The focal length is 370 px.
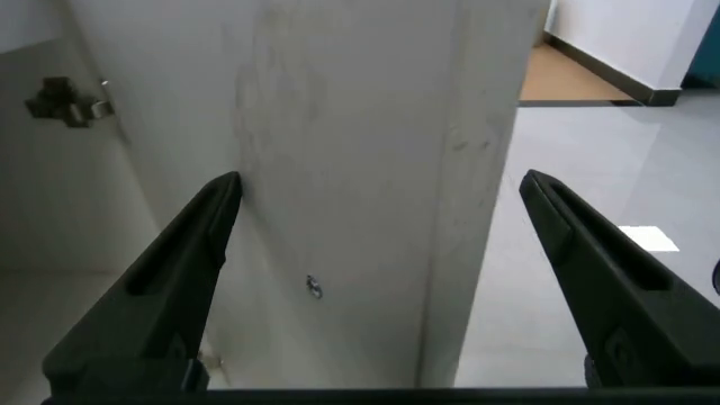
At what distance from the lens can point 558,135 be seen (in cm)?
149.0

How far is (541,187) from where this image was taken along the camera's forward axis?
0.113 meters

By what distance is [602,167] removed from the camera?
4.346 feet

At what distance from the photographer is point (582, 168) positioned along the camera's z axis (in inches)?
51.17

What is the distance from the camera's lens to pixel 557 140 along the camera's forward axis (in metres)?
1.461

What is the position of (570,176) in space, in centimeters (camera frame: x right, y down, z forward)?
(71.6, -10.4, 124.8)

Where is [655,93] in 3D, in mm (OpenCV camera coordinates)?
(1488, -567, 1846)

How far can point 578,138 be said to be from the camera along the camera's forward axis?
1492 mm

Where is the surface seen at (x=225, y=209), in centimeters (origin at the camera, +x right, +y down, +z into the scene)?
(-3.9, 0.1, 10.7)

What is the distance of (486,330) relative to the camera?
81.6cm

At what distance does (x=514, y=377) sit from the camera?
2.392 feet

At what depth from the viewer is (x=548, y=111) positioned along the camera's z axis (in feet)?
5.484
